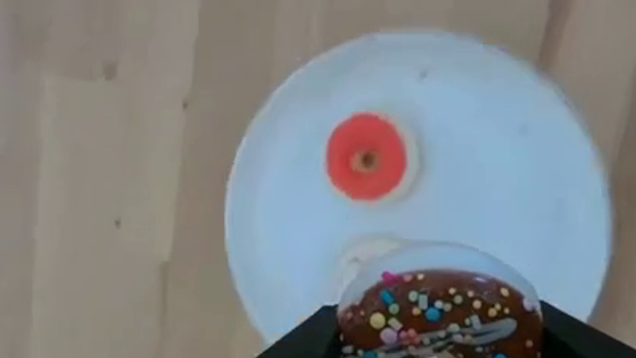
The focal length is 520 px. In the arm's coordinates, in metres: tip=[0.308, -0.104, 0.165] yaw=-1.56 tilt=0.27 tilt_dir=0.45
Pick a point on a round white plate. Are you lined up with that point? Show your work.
Round white plate: at (536, 172)
Going straight down, the gripper lands at: (428, 314)
Gap right in the image: about 0.050 m
Gap up in the image: about 0.027 m
Image right, in the arm's axes = (cos(yaw), sin(yaw)) = (cos(-1.56), sin(-1.56)) = (0.011, -1.000)
Image up, in the arm's axes = (-sin(yaw), cos(yaw)) = (1.000, 0.011)
Move = gap right * image right + gap up * image up = 0.050 * (0.011, -1.000) + 0.027 * (1.000, 0.011) = (0.028, -0.050) m
New position = tip + move = (0.308, -0.104) + (0.028, -0.050) = (0.336, -0.154) m
Distance to move = sqrt(0.028^2 + (-0.050)^2) = 0.057 m
Lined up (within 0.02 m)? 0.057 >= 0.02, so no
